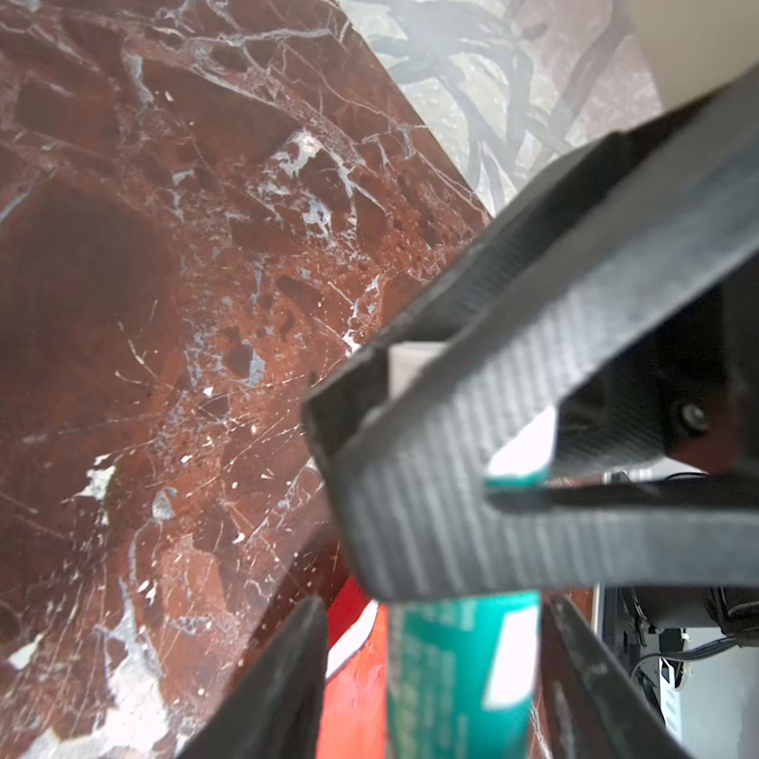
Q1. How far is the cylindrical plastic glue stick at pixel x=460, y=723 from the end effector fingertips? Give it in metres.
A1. Roughly 0.038 m.

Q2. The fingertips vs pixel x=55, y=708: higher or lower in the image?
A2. Higher.

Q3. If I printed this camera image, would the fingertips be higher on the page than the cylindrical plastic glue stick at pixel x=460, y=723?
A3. Yes.

